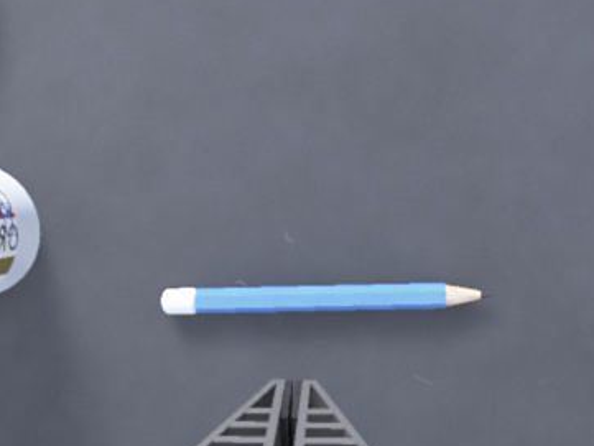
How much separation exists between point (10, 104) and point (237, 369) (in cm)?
12.1

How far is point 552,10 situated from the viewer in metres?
0.218

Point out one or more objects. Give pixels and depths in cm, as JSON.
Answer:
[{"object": "pencil", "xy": [316, 298], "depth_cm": 22.3}]

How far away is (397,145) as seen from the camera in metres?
0.225

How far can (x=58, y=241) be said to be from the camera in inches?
9.40

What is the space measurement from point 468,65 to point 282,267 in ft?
0.307

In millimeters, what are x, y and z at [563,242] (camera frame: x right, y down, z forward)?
(91, 7, 221)

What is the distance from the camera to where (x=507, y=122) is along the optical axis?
22.1 cm

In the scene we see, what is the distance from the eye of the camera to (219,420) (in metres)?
0.236

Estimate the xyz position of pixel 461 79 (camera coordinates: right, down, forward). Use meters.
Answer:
(0.056, -0.048, 0.222)

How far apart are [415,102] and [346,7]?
4.0cm

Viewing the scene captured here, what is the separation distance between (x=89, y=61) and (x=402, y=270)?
0.129 m

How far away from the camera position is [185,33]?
0.230 m

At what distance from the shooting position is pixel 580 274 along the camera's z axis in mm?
221

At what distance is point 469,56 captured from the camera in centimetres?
22.1
